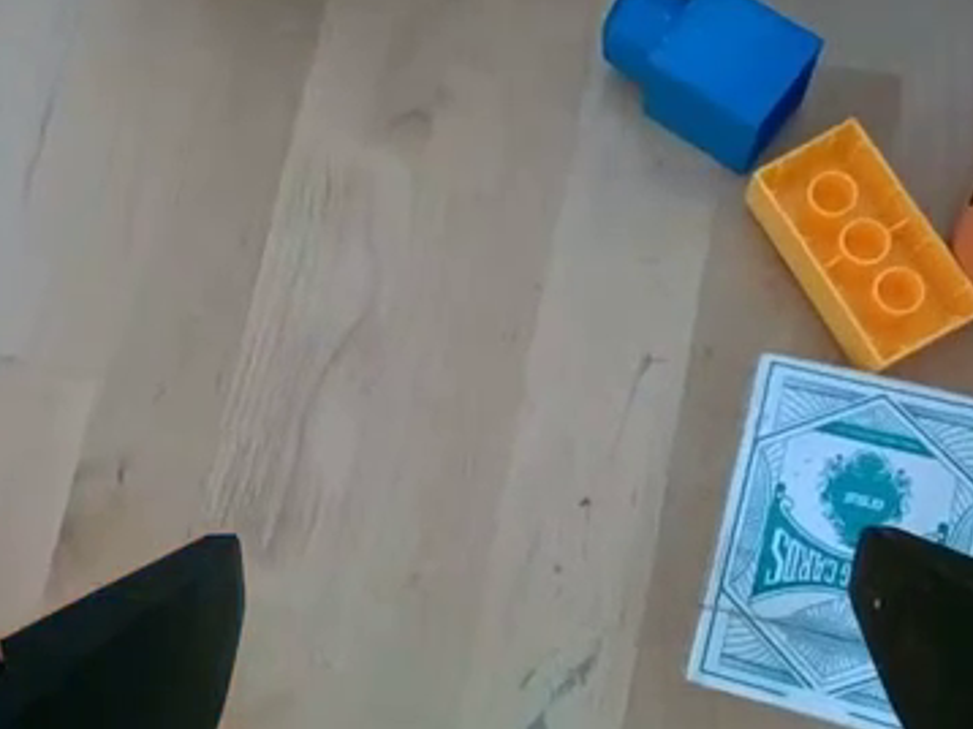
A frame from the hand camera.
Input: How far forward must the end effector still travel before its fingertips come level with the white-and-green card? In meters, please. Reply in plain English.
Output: Measured along the approach axis, the fingertips are short of the white-and-green card by 0.109 metres.
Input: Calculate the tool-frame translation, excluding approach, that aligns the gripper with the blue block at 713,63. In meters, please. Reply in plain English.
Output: In the end effector's frame, pointing the fingers straight at the blue block at 713,63 calls for a shift of 0.059 metres right and 0.062 metres up.
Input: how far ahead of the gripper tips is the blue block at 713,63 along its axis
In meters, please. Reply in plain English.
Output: The remaining forward travel before the fingers are even with the blue block at 713,63 is 0.165 metres.
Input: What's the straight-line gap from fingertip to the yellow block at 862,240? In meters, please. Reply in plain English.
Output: The yellow block at 862,240 is located 0.178 metres from the end effector's fingertips.
